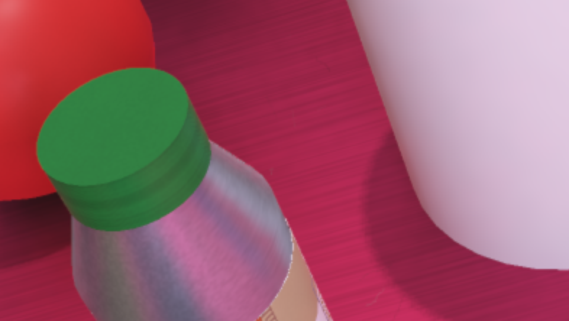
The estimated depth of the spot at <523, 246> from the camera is 337mm.
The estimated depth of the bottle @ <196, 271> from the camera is 262mm.
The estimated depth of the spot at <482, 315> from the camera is 337mm.
